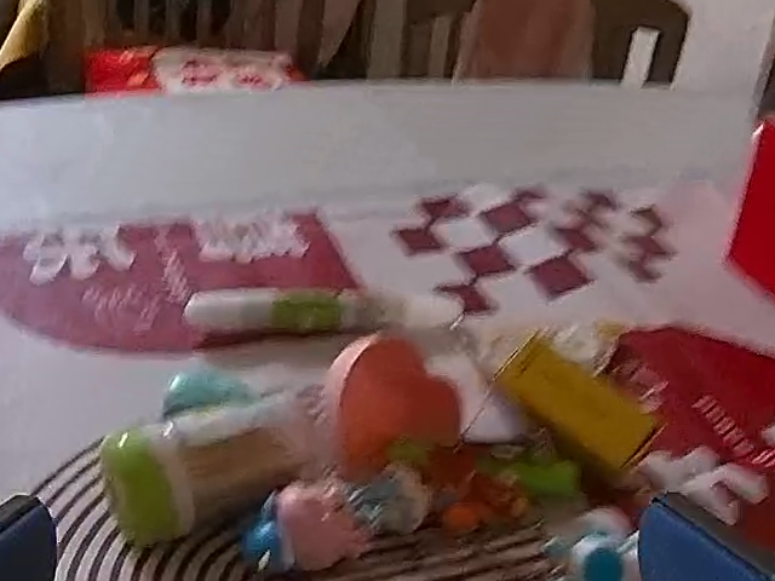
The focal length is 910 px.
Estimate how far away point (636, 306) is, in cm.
50.1
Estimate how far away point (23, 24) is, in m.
1.991
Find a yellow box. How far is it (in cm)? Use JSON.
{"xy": [574, 403], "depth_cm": 38.0}
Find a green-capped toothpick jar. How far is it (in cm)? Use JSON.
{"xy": [197, 465], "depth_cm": 32.2}
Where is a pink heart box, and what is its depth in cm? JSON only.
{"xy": [391, 400], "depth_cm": 35.5}
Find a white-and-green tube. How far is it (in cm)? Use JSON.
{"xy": [290, 311], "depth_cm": 45.0}
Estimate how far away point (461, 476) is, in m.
0.356
